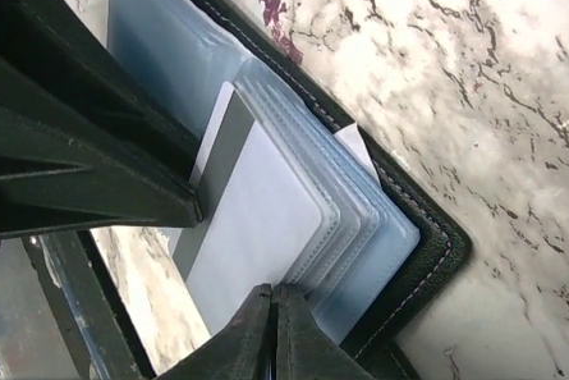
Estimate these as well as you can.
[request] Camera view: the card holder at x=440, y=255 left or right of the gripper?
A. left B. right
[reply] B. right
